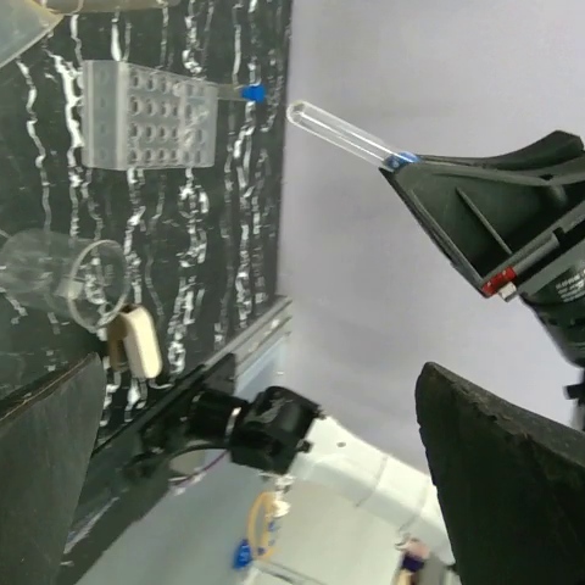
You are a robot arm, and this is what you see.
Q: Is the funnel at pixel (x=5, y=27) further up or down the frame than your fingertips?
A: In the frame, the funnel at pixel (x=5, y=27) appears further up.
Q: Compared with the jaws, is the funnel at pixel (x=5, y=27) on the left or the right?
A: Confirmed: left.
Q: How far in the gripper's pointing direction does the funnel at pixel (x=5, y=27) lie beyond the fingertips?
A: Around 0.25 m to go.
